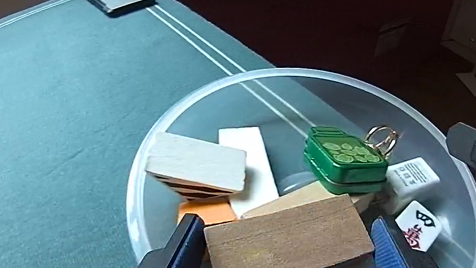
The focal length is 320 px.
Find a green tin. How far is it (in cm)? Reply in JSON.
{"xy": [344, 157], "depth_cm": 19.3}
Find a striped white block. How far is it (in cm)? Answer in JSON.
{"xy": [197, 167], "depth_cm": 18.5}
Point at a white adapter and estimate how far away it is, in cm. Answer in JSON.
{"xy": [412, 180], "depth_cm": 21.1}
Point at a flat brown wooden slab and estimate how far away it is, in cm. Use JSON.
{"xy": [289, 249], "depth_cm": 10.9}
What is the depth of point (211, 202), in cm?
18.6
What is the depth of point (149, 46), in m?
0.33
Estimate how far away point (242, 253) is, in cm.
10.7
